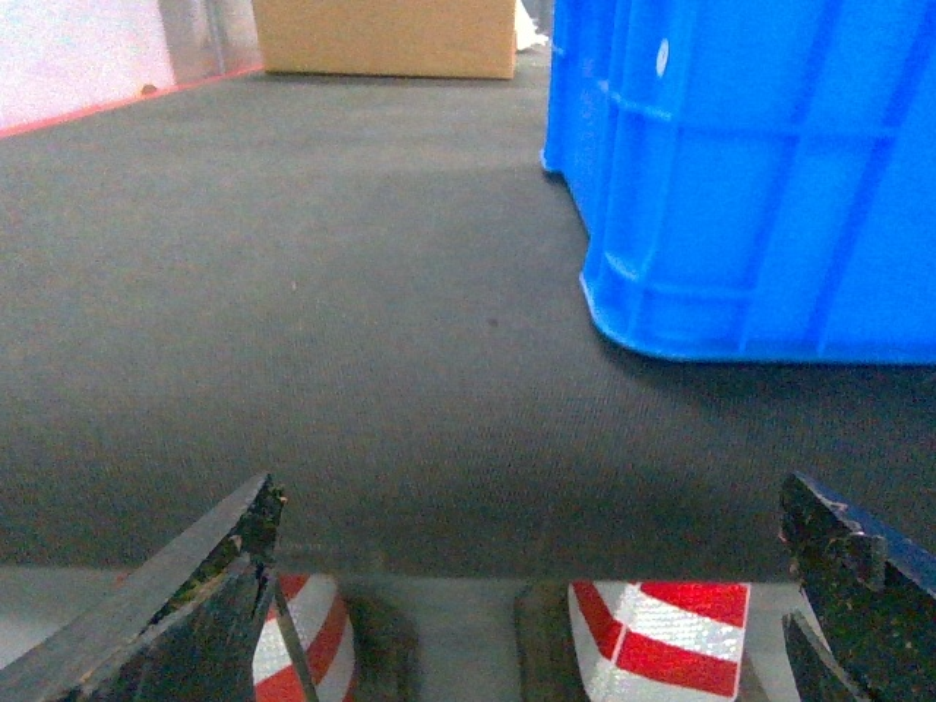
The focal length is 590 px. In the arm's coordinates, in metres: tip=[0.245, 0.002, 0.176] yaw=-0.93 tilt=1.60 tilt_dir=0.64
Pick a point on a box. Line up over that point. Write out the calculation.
Box: at (759, 190)
Spot straight below the gripper: (525, 687)
Error right in the picture: about 0.083 m
Error up in the picture: about 0.119 m
Picture right, in the arm's axes = (cos(yaw), sin(yaw)) = (cos(-0.93), sin(-0.93)) = (0.598, -0.802)
Picture up, in the arm's axes = (-sin(yaw), cos(yaw)) = (0.802, 0.598)
Move = error right * picture right + error up * picture up = 0.083 * (0.598, -0.802) + 0.119 * (0.802, 0.598) = (0.145, 0.005) m
Goal = tip + move = (0.245, 0.002) + (0.145, 0.005) = (0.390, 0.007) m
Distance to move = sqrt(0.145^2 + 0.005^2) = 0.145 m
Lined up to begin with (within 0.02 m)? 0.145 >= 0.02, so no
